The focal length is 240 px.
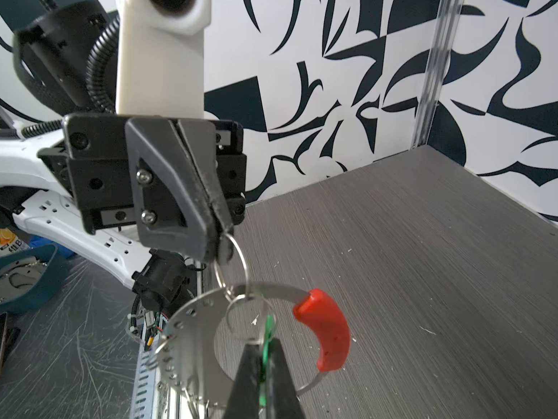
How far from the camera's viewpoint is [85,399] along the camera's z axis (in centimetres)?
40.0

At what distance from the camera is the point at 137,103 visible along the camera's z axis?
0.131 metres

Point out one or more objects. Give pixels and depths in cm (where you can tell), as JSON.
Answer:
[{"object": "bright green plastic key tag", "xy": [268, 325], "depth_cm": 9.3}, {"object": "grey metal keyring", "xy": [190, 322]}]

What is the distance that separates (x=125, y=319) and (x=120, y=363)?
0.085m

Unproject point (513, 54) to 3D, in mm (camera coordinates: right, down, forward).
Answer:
(471, -293, 530)

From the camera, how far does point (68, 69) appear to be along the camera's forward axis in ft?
0.510

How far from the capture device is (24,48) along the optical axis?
14.6cm

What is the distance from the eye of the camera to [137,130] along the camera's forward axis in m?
0.110

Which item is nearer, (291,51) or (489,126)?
(291,51)

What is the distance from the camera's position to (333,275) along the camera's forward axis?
0.504m

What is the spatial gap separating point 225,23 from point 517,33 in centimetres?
57.9

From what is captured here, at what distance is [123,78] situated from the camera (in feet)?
0.397

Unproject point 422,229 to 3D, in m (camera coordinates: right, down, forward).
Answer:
(0.309, 0.041, 0.550)

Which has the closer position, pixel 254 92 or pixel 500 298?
pixel 500 298

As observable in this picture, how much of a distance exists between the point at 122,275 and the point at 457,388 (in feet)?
1.724

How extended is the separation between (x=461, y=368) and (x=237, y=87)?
646 mm

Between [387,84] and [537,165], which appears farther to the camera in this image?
[387,84]

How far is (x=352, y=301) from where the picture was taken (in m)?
0.462
